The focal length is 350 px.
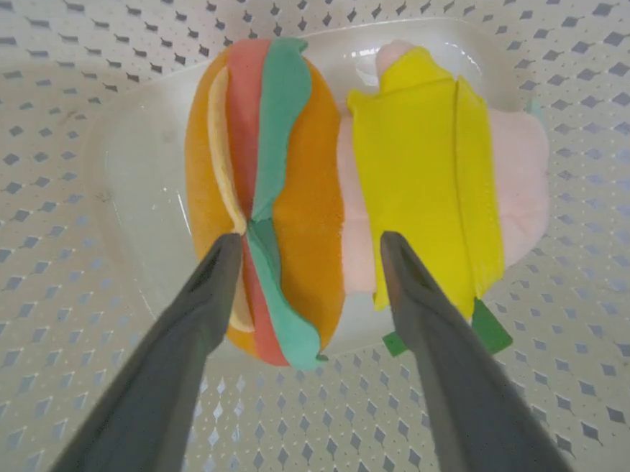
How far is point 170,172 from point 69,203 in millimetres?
55

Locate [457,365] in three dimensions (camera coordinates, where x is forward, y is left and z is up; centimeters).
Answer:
(6.5, -2.6, -2.4)

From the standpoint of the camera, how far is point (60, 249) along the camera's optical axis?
0.171 metres

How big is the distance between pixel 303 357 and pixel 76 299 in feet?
0.388

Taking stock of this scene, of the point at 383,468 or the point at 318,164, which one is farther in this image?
the point at 383,468

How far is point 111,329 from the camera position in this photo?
18.9 centimetres

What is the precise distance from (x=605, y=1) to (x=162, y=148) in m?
0.219

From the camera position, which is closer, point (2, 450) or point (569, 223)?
point (2, 450)

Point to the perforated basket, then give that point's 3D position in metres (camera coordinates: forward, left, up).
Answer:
[5, 187], at (0.146, 0.132, 0.021)

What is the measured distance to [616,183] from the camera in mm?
155

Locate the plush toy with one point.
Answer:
(364, 187)

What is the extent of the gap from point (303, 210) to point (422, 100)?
0.066 m

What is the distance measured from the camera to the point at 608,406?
15.4cm

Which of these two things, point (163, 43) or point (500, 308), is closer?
point (163, 43)

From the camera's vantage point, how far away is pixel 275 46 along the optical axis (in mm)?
130

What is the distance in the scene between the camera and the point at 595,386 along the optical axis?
16.3cm

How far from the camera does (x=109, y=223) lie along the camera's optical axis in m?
0.201

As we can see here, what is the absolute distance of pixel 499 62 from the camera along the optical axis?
7.21 inches

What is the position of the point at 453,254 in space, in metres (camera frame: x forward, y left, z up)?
(0.134, -0.053, -0.007)
